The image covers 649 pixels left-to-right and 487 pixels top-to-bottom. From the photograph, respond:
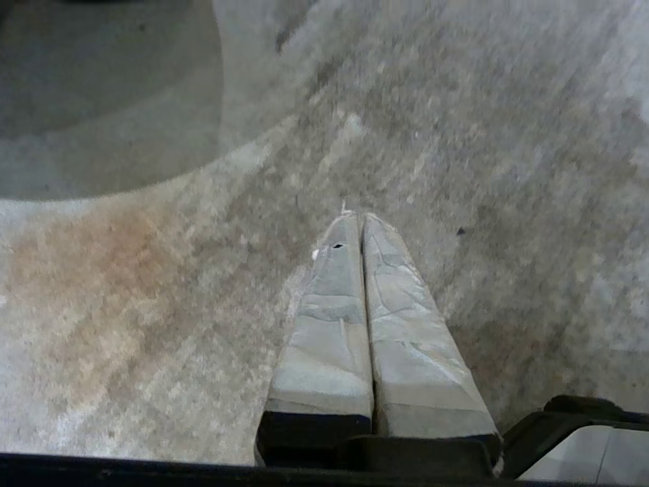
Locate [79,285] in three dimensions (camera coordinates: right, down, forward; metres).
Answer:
(-0.356, 0.060, 0.625)

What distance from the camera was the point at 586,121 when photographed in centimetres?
69.9

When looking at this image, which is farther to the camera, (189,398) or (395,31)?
(395,31)

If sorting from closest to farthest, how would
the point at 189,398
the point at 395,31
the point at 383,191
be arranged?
the point at 189,398 < the point at 383,191 < the point at 395,31

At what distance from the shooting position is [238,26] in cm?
71.9

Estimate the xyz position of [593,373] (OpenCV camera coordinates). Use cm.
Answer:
(37.9, 18.4, 61.8)

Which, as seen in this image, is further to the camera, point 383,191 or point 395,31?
point 395,31

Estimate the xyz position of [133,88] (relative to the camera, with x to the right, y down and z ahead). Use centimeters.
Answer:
(-30.4, -24.6, 69.1)

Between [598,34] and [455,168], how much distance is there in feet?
1.138

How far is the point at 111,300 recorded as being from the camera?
62.1cm

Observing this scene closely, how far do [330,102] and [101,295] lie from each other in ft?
1.480

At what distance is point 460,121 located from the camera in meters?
0.693

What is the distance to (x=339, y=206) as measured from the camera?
0.657m

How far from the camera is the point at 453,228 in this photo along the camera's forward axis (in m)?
0.657

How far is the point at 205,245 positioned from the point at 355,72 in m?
0.363

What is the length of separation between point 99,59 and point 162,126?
161 millimetres

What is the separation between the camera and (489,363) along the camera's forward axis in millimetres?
617

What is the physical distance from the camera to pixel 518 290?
2.099ft

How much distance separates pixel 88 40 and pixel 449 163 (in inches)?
24.16

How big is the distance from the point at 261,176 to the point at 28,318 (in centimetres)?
39.2

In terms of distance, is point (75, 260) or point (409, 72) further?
point (409, 72)

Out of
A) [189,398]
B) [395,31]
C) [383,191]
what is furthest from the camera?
[395,31]

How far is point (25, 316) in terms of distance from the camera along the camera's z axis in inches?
24.18
